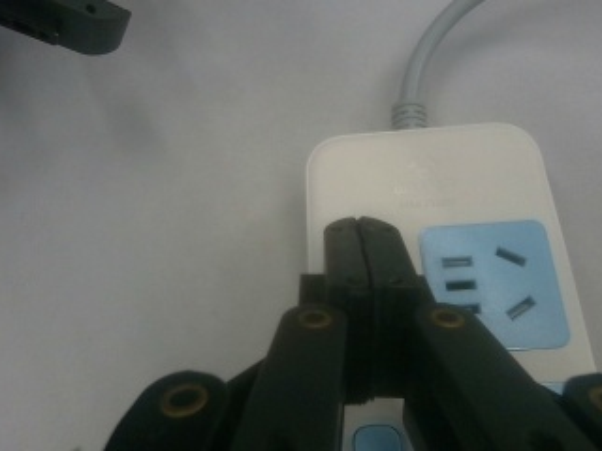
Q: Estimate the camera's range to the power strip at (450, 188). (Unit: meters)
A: Around 0.116 meters
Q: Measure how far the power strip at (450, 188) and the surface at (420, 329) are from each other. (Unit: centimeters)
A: Around 6.0 centimeters
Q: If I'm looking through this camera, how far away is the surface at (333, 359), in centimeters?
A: Around 6.1 centimeters
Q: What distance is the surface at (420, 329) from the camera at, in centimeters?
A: Around 6.9 centimeters
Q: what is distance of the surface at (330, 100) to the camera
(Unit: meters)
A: Around 0.166 meters
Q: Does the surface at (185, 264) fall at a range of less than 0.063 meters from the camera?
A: No
